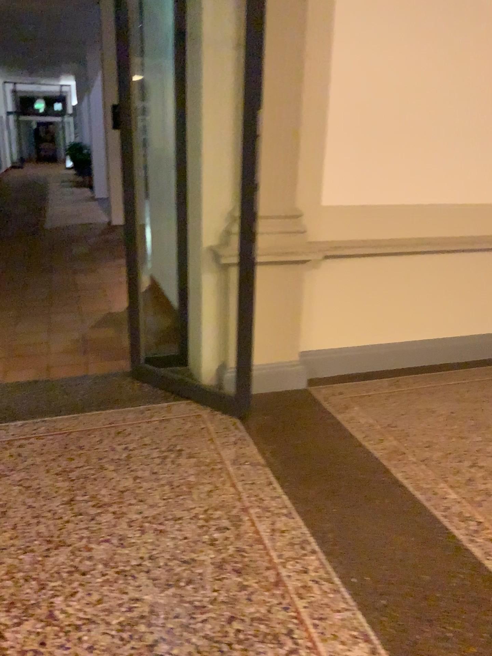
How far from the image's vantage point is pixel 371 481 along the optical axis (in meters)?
2.46

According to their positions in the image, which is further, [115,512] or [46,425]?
[46,425]

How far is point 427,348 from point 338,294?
2.71 feet

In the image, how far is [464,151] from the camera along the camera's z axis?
11.5 ft

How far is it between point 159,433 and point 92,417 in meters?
0.40

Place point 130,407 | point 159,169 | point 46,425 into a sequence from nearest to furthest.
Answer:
1. point 46,425
2. point 130,407
3. point 159,169

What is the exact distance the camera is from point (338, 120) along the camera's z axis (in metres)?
3.17

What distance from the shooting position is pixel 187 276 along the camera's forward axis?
10.8 ft

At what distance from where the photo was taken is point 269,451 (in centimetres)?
270

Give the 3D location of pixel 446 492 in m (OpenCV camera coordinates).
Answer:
(0.88, 0.75, 2.41)

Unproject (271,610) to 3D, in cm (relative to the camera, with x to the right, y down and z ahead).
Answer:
(9, 93, 176)

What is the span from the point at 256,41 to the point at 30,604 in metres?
2.68

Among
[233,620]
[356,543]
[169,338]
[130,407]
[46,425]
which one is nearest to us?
[233,620]

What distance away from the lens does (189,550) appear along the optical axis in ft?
6.59

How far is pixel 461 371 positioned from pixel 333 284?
44.2 inches

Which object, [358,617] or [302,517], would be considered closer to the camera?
[358,617]

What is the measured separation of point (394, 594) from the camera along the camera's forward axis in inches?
72.5

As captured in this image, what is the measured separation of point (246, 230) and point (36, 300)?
2971mm

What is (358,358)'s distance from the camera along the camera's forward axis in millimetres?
3701

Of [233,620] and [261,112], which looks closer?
[233,620]

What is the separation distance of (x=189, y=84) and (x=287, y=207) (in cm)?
85

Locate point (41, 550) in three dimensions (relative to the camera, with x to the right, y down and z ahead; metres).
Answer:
(-0.74, 0.83, 1.98)

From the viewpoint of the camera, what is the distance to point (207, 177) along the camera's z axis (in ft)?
9.88
